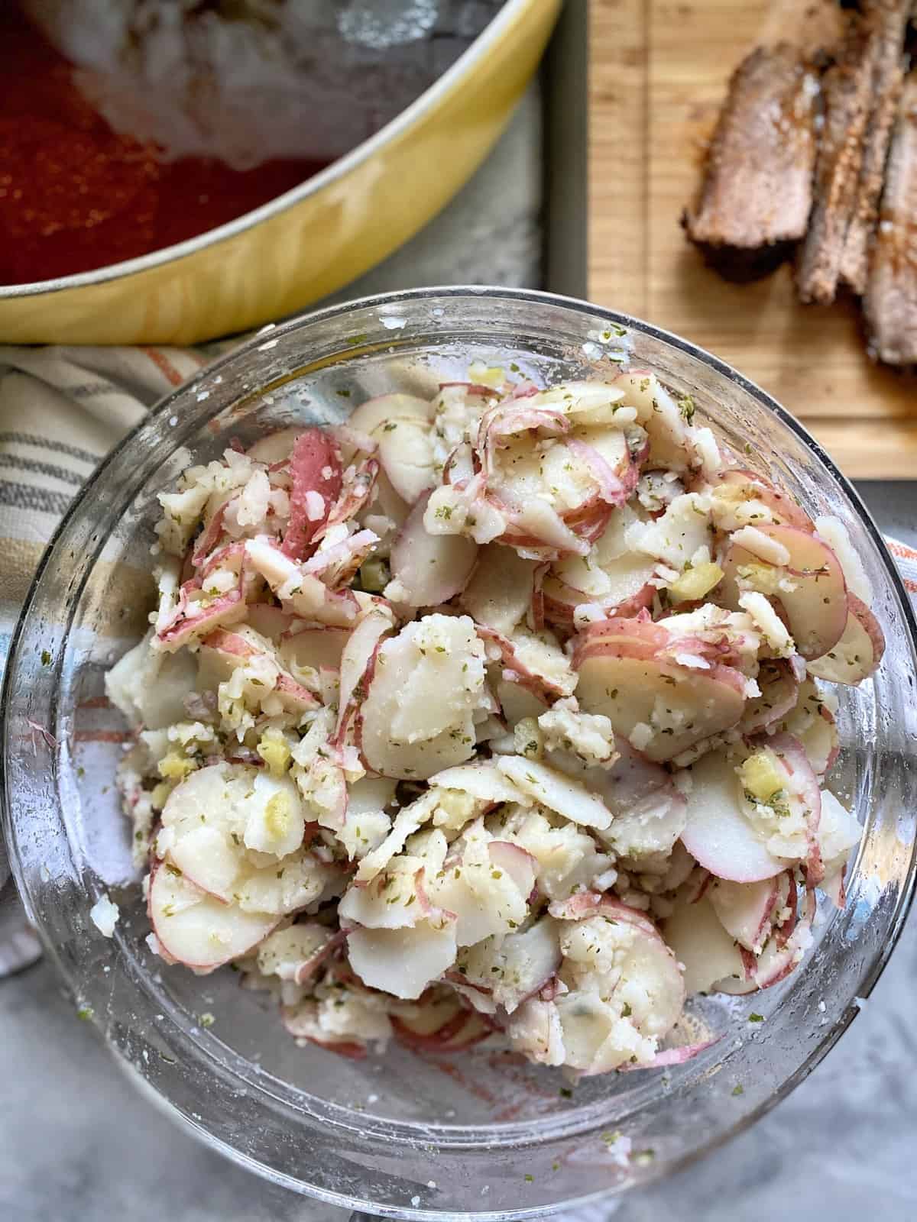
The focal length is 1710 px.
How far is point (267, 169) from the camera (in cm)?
52.9
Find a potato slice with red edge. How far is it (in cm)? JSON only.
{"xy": [654, 688], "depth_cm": 43.7}
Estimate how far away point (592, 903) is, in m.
0.446
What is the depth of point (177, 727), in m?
0.465
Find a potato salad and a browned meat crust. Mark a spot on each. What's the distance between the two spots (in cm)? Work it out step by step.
Potato salad: at (493, 724), depth ≈ 45.4 cm
Browned meat crust: at (837, 168), depth ≈ 53.5 cm
Difference across the image ≈ 20.2 cm
Depth difference = 53.5 − 45.4 = 8.1 cm
Distance = √(difference across the image² + depth difference²) = √(20.2² + 8.1²) = 21.8 cm
